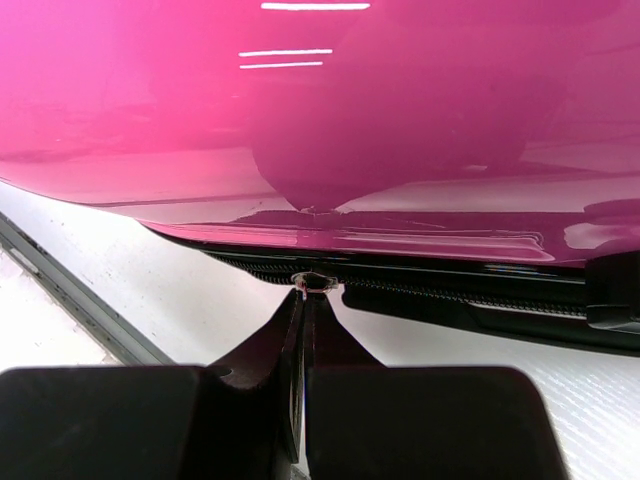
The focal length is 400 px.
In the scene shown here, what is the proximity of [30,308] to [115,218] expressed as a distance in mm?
104

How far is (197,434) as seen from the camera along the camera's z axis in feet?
0.109

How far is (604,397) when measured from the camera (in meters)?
0.208

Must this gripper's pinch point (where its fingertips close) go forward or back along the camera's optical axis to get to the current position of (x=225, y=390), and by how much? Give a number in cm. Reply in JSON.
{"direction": "back", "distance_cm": 10.9}

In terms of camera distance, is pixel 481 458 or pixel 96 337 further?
pixel 96 337

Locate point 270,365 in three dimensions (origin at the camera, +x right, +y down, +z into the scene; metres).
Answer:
(-0.010, 0.024, 0.077)

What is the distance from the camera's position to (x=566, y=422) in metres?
0.210

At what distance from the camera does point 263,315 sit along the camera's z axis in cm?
26.7

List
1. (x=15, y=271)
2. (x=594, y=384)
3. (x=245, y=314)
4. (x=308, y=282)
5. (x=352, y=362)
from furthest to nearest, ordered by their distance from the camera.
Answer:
(x=15, y=271) → (x=245, y=314) → (x=594, y=384) → (x=308, y=282) → (x=352, y=362)

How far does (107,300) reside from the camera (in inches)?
11.95

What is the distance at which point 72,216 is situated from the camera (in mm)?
329

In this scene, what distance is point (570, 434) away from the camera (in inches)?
8.22

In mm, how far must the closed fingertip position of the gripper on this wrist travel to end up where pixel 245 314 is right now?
134

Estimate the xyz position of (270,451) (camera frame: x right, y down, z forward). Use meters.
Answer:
(-0.008, 0.032, 0.061)

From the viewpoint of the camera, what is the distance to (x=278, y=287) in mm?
267

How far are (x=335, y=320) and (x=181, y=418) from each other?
0.256ft

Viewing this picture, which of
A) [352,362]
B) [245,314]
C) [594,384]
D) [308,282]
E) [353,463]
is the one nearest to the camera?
[353,463]

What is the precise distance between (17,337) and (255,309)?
0.697 feet

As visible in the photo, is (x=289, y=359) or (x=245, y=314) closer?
(x=289, y=359)

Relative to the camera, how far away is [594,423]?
207 millimetres

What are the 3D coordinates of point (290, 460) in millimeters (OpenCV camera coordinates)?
(-6, 38, 69)

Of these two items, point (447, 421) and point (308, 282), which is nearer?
point (447, 421)

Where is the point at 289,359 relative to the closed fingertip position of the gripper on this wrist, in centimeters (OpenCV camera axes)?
(-0.2, 0.5, -6.7)

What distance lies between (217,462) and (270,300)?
0.757 ft

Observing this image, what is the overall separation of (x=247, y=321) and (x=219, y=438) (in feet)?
0.775

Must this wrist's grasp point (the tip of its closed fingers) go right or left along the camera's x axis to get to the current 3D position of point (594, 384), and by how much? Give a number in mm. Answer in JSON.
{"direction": "right", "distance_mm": 152}

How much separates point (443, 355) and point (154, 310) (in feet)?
0.670
